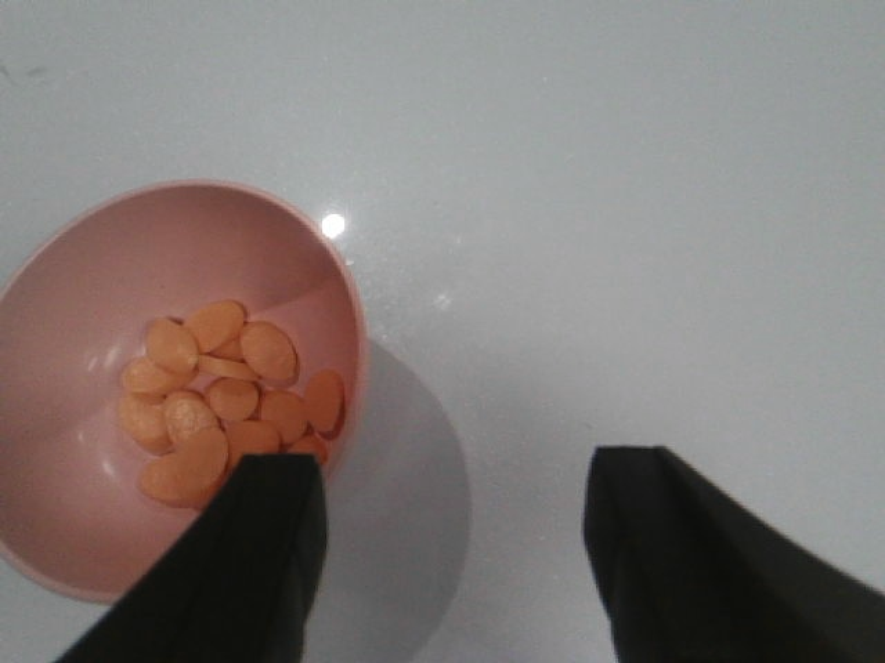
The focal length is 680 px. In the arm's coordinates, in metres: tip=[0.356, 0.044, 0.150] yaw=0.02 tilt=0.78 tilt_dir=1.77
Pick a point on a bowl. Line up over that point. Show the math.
Bowl: at (173, 247)
Going straight down, the gripper lands at: (524, 554)
Error right in the image ≈ -0.118 m
Error up in the image ≈ 0.108 m
Image right, in the arm's axes = (cos(yaw), sin(yaw)) = (cos(0.02), sin(0.02)) = (1.000, 0.020)
Image up, in the arm's axes = (-sin(yaw), cos(yaw)) = (-0.020, 1.000)
Move = error right × image right + error up × image up = -0.118 × (1.000, 0.020) + 0.108 × (-0.020, 1.000) = (-0.120, 0.106) m
New position = tip + move = (0.356, 0.044) + (-0.120, 0.106) = (0.236, 0.150) m
Distance to move = √((-0.120)² + 0.106²) = 0.160 m
Already lined up (within 0.02 m)? 0.160 ≥ 0.02, so no
